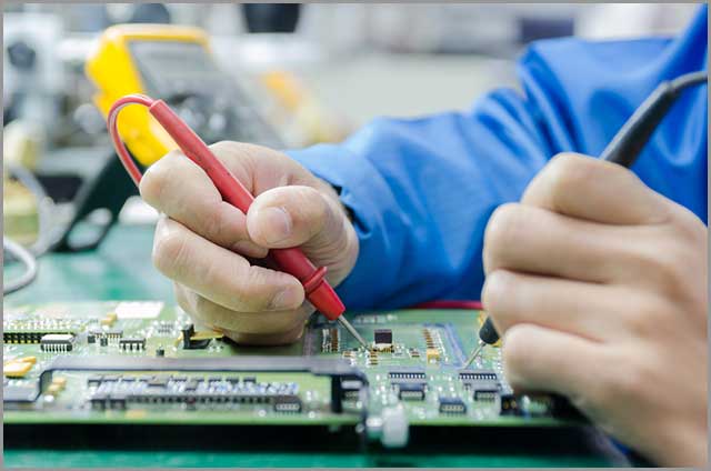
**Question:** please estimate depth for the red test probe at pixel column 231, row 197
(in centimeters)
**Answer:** I'd estimate 48.9 centimetres.

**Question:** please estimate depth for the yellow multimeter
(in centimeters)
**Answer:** I'd estimate 75.1 centimetres.

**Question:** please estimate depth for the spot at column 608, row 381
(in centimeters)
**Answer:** I'd estimate 39.5 centimetres.

